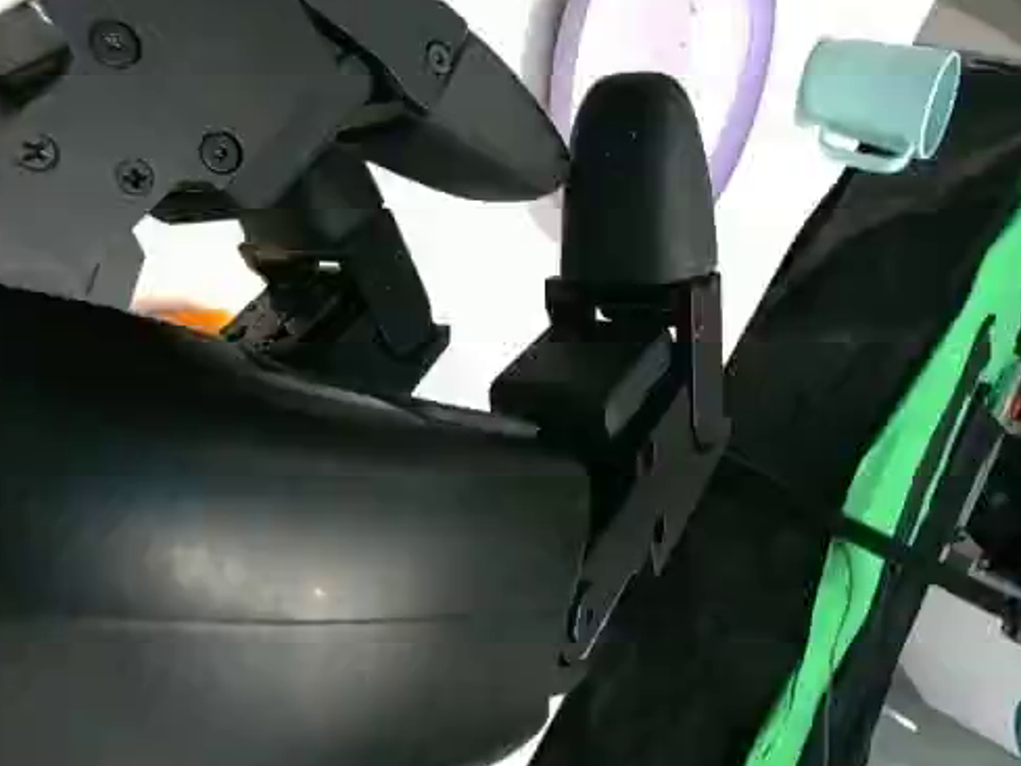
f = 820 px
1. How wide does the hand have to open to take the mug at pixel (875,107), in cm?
It measures about 12 cm.
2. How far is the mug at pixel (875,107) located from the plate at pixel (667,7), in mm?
Straight line: 225 mm.
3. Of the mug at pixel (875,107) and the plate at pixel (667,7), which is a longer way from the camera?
The mug is more distant.
